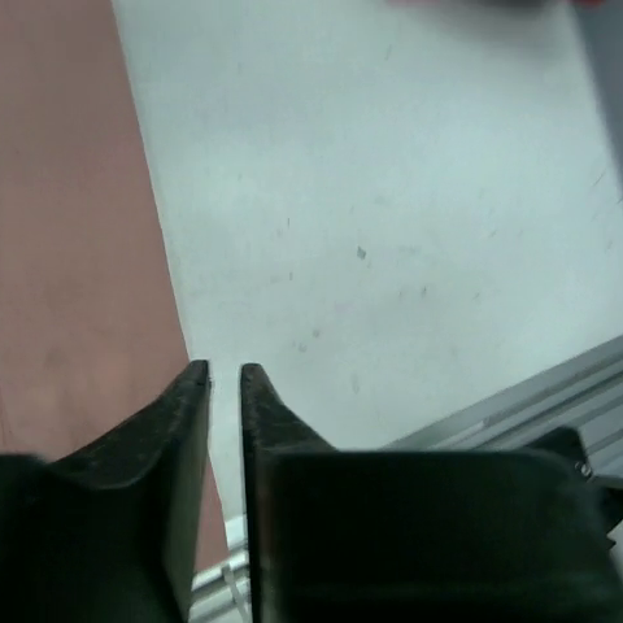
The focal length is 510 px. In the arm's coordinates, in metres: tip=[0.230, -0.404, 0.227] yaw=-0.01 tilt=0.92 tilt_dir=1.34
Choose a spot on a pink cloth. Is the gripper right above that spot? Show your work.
Pink cloth: pixel (9, 317)
Going straight down, the gripper lands at: (154, 342)
Error right in the picture ~ -0.096 m
Error up in the picture ~ 0.018 m
Picture right, in the arm's axes = (cos(yaw), sin(yaw)) = (cos(-0.01), sin(-0.01)) = (1.000, -0.010)
Picture up, in the arm's axes = (-sin(yaw), cos(yaw)) = (0.010, 1.000)
Move = error right * picture right + error up * picture up = -0.096 * (1.000, -0.010) + 0.018 * (0.010, 1.000) = (-0.096, 0.019) m
New position = tip + move = (0.230, -0.404) + (-0.096, 0.019) = (0.134, -0.385) m
Distance to move = sqrt((-0.096)**2 + 0.019**2) = 0.098 m
Lined up (within 0.02 m)? 0.098 >= 0.02, so no
